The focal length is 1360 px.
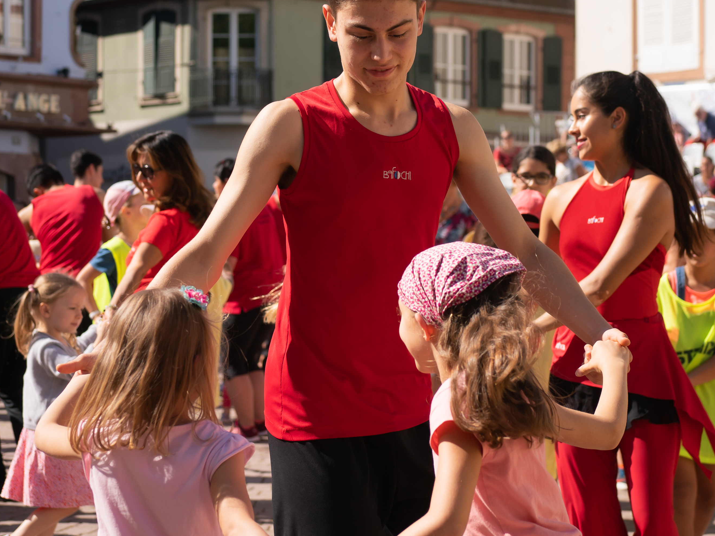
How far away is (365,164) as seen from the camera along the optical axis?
3.27m

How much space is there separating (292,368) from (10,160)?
2859 centimetres

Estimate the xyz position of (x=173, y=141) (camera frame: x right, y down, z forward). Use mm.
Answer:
(-913, -634, 6834)

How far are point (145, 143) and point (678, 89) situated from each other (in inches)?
789

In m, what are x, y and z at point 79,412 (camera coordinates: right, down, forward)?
(-0.64, 0.33, 3.22)

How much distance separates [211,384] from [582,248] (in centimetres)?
207

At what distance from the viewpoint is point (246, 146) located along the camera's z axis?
3233 millimetres

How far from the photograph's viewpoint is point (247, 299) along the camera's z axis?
907 centimetres

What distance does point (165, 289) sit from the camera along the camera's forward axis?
314 centimetres

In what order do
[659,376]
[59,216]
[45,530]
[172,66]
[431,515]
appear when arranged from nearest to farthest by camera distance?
[431,515] → [659,376] → [45,530] → [59,216] → [172,66]

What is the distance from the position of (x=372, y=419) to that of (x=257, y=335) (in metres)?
6.41

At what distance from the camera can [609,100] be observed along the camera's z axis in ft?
16.0

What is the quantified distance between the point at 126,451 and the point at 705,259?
3811mm

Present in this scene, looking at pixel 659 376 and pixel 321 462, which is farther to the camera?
pixel 659 376

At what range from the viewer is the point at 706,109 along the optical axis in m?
24.2

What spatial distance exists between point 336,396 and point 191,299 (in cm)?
42

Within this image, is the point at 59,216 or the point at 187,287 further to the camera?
the point at 59,216

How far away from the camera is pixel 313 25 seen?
119 ft

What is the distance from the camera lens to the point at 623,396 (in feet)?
10.6

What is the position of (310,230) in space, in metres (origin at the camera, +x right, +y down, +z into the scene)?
(-0.11, -0.09, 3.27)

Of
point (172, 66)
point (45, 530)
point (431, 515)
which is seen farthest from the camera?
point (172, 66)

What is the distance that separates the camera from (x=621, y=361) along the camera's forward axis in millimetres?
3228

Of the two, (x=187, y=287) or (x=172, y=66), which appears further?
(x=172, y=66)
